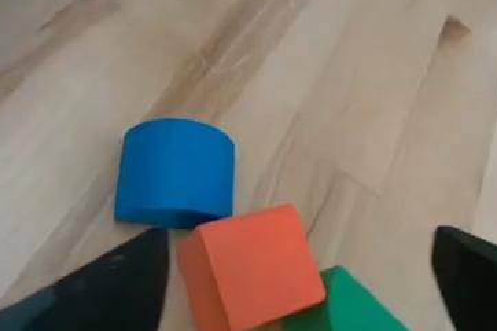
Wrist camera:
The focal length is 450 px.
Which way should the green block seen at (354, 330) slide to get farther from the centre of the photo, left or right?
Right
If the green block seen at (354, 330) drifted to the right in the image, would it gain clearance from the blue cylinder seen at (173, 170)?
Yes
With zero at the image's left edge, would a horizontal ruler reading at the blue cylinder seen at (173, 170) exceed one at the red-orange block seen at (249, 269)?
No
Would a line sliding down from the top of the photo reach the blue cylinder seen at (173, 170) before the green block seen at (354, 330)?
Yes
